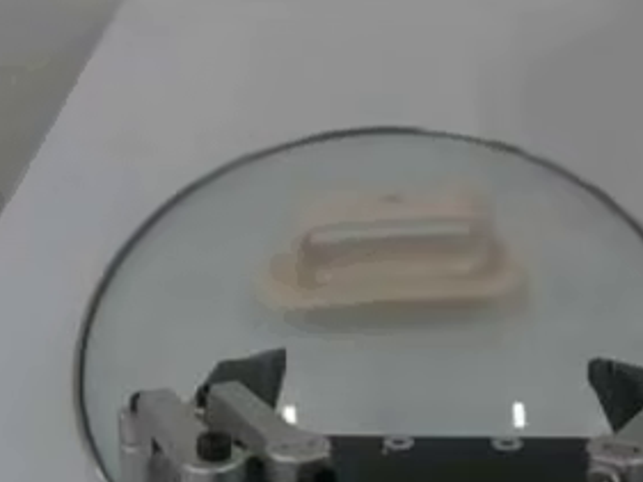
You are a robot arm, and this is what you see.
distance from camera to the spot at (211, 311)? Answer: Its depth is about 35.4 centimetres.
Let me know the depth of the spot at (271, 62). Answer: Close to 52.4 centimetres.
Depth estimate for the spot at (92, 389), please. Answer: About 32.9 centimetres from the camera.
